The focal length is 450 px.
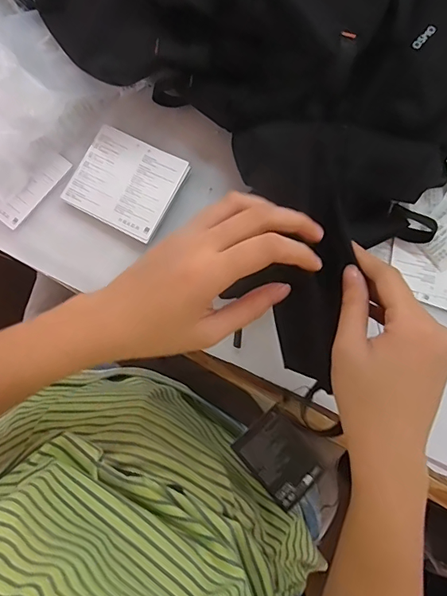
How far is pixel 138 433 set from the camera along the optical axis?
0.367m

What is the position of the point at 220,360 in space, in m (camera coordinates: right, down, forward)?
(-0.003, 0.059, 0.440)

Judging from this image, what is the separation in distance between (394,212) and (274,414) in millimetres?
220

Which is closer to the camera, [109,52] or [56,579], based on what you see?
[56,579]

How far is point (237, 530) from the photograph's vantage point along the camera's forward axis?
347 mm

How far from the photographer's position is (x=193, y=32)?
36.5 cm

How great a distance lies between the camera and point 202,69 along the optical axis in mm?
387

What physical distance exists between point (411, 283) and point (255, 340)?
0.550 ft

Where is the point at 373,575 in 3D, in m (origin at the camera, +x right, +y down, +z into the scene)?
(0.089, 0.164, 0.289)

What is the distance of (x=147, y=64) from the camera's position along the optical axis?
38.4cm

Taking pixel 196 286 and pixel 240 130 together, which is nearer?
pixel 196 286

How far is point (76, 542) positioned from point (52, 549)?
1.9 centimetres

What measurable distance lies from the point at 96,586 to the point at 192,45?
39.6 cm

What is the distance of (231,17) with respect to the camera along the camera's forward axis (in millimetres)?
358

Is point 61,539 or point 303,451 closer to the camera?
point 61,539

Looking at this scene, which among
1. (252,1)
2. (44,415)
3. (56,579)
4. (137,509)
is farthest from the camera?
(44,415)

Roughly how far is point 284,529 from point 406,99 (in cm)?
39.2

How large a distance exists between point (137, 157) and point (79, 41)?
0.388 feet

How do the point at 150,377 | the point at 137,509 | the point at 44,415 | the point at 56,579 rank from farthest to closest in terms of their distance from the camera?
the point at 150,377 > the point at 44,415 > the point at 137,509 > the point at 56,579

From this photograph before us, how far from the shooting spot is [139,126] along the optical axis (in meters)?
0.463

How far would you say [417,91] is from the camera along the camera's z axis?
0.391 metres

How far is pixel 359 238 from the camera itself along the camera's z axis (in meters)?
0.430

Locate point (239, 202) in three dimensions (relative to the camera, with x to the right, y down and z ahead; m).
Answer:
(0.009, -0.058, 0.267)
